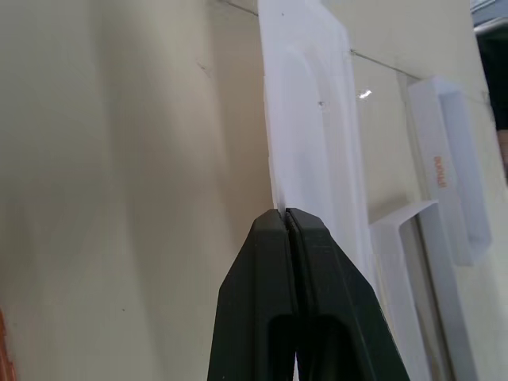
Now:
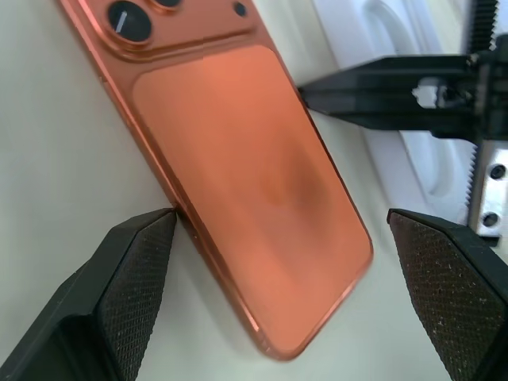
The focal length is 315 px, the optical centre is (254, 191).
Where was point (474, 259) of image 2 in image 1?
on the gripper
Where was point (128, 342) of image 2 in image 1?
on the gripper
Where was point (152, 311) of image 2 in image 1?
on the gripper
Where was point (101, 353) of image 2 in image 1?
on the gripper
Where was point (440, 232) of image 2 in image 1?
on the gripper
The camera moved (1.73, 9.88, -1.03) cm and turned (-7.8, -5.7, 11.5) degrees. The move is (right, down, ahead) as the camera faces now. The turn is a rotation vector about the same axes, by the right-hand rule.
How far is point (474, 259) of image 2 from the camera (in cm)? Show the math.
Match in image 1: it moves with the camera, so can't triangulate
Depth by eye ≈ 6.5 cm
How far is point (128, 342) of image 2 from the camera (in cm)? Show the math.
Match in image 1: it moves with the camera, so can't triangulate
Depth by eye ≈ 6.5 cm
